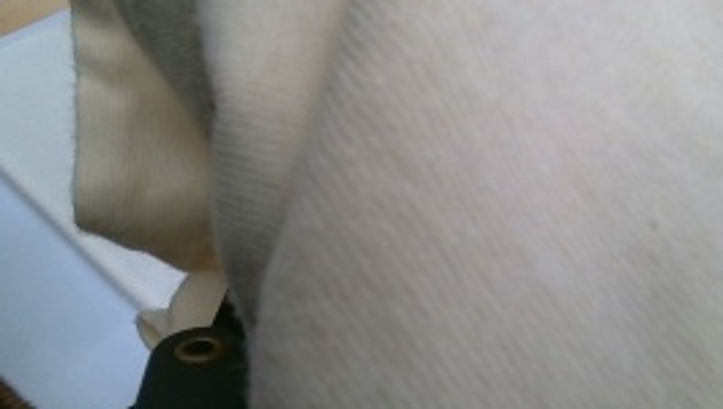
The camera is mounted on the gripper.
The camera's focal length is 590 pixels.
Q1. Looking at this photo, is the spot at <383, 121> farther from the camera than the spot at <102, 301>? Answer in JSON.
A1. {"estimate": false}

Q2. How far are the spot at <383, 121> and the spot at <102, 301> from each other in millimetres? Answer in JSON.
A2. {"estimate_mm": 363}

Q3. Checking: how far is the spot at <467, 385> from my camera right now in millimetres? Answer in JSON.
A3. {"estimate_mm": 49}

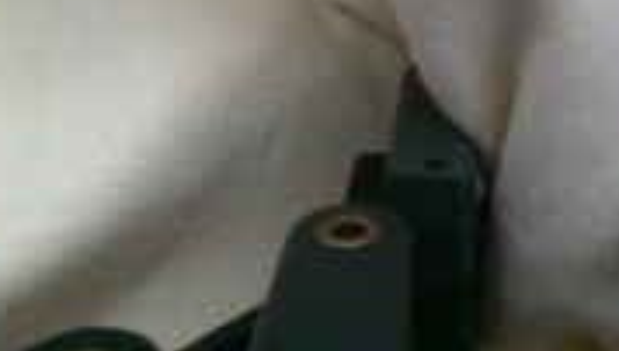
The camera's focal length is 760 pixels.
Q4. Looking at this photo, is the spot at <547, 64> farther from the camera than the spot at <64, 12>? Answer in JSON.
A4. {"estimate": false}

Q5. How far are the spot at <290, 133> and the spot at <95, 12> from each other in millimetres? Answer in JSON.
A5. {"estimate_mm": 46}

Q6. Checking: how far is the spot at <92, 293> from my camera right now in millimetres? Answer in JSON.
A6. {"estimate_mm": 105}

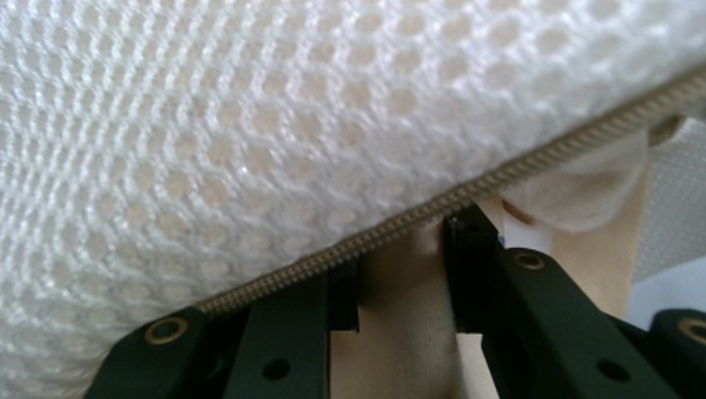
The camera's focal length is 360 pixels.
Q7. How far are the spot at <297, 108> and the spot at <270, 177> from each other in millimetres? Answer in JSON.
A7. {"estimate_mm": 15}

Q8. Checking: how far is the spot at <523, 160> from my camera right now in millimetres? Answer in JSON.
A8. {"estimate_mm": 65}

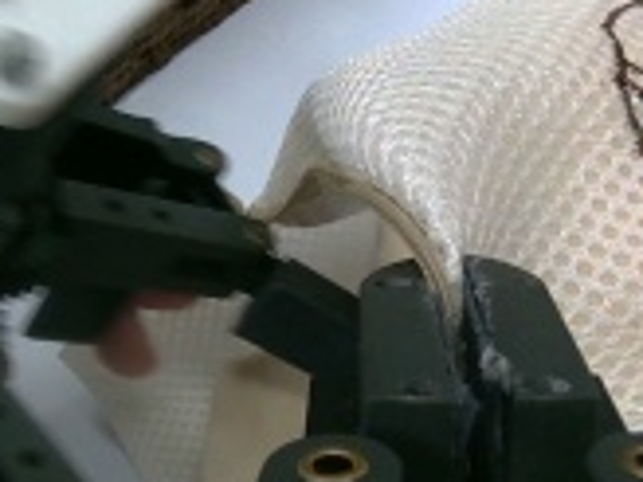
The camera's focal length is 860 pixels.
Q9. How far are the spot at <409, 335> and the spot at <296, 25> from each other in millimetres? Answer in JSON.
A9. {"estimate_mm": 287}

Q10. Checking: how far is the spot at <409, 335> from my camera right now in millimetres? Answer in JSON.
A10. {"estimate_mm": 90}

